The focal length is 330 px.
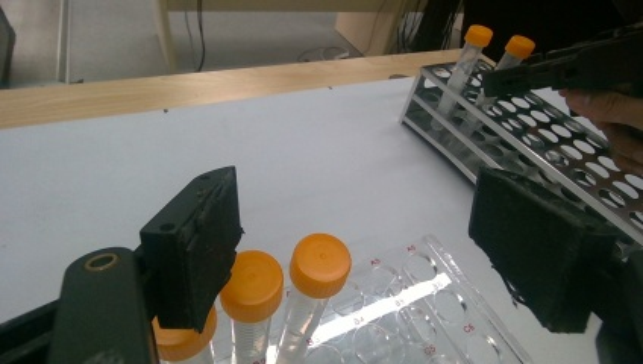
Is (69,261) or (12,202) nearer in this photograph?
(69,261)

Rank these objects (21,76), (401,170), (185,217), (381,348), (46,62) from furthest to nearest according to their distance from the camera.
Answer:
(46,62), (21,76), (401,170), (381,348), (185,217)

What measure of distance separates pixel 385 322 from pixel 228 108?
0.29 meters

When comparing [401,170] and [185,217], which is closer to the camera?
[185,217]

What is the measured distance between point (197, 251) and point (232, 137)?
0.28m

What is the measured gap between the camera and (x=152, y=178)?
0.28m

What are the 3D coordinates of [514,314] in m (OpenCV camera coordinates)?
(0.146, 0.100, 0.247)

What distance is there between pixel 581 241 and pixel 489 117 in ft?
0.87

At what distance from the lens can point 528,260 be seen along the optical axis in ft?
0.25

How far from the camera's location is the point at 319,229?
0.27m

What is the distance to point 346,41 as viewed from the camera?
2.22 m

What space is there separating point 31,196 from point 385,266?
0.27 meters

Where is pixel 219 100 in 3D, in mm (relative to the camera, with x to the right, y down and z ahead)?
(-126, -100, 405)

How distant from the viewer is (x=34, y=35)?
5.501 feet

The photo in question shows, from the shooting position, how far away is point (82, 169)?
0.27 metres

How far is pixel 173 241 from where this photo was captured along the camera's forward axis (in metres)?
0.06

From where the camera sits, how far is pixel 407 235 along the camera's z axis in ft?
0.93
